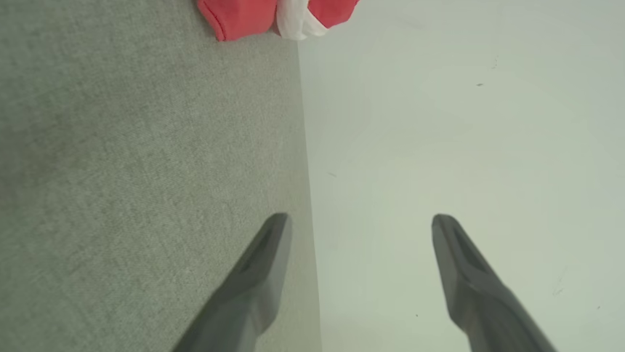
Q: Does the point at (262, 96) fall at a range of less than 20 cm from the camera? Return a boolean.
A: False
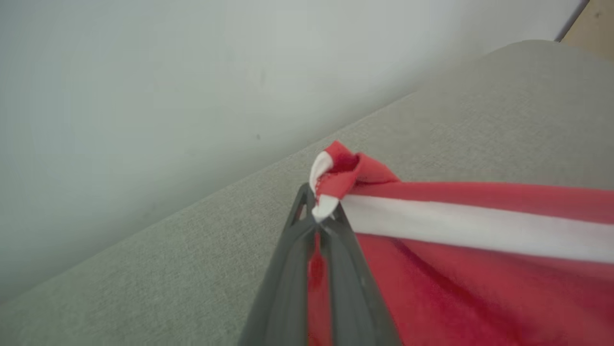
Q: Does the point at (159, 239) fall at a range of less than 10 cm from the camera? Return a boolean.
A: False
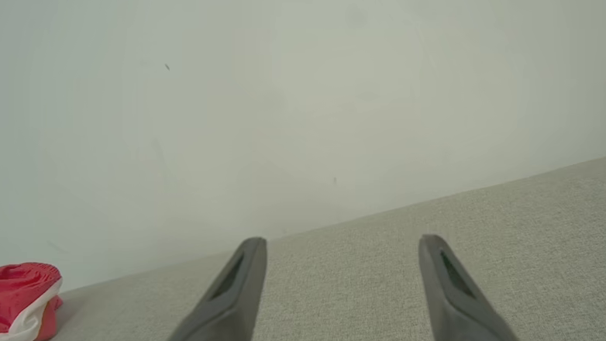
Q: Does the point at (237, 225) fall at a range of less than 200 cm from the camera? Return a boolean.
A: True
